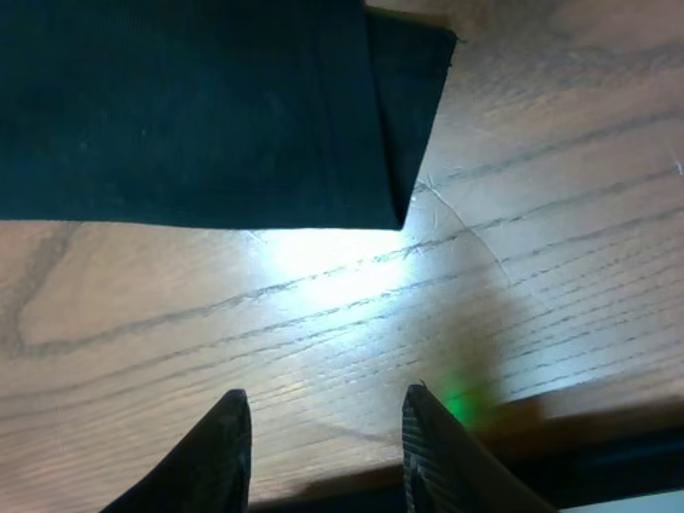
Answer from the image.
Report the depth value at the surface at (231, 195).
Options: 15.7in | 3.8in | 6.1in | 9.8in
6.1in
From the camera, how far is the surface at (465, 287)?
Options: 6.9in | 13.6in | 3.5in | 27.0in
6.9in
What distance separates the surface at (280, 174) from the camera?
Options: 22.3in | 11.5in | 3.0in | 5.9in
5.9in
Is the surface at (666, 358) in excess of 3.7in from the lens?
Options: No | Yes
Yes
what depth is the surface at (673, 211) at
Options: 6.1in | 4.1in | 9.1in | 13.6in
6.1in
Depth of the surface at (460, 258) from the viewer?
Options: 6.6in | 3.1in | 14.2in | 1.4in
6.6in
